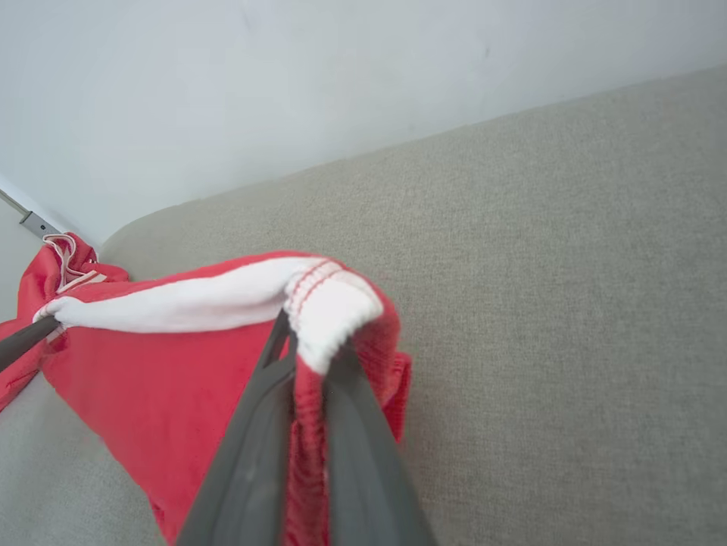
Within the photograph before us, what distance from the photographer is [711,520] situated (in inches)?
5.47

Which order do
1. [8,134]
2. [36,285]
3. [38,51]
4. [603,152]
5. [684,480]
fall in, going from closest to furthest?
[684,480]
[603,152]
[36,285]
[38,51]
[8,134]

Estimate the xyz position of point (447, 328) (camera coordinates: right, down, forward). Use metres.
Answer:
(0.047, 0.032, 0.217)

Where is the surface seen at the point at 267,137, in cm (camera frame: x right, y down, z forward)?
(-15.3, -21.6, 57.7)

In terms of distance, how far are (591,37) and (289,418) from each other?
50.4 cm

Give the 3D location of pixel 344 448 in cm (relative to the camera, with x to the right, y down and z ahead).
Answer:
(-0.3, 2.9, 6.2)

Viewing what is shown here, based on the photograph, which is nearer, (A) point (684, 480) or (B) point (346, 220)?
(A) point (684, 480)

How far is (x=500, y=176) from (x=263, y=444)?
27.1cm

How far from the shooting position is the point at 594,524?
15.0 cm

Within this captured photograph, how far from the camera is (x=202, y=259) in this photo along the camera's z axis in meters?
0.370

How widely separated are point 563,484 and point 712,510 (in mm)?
49

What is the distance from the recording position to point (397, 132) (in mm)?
534

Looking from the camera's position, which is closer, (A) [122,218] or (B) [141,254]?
(B) [141,254]

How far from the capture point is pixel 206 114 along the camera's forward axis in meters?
0.562

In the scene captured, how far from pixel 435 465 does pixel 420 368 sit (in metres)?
0.049

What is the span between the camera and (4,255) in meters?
0.779

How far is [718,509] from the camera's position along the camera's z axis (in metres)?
0.140

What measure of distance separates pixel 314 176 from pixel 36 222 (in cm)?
89.1

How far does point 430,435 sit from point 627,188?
7.32 inches

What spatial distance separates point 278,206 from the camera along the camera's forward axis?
0.384 m

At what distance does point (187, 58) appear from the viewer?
0.493 metres

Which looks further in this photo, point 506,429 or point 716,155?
point 716,155

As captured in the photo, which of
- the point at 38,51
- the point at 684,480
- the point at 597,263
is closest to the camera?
the point at 684,480
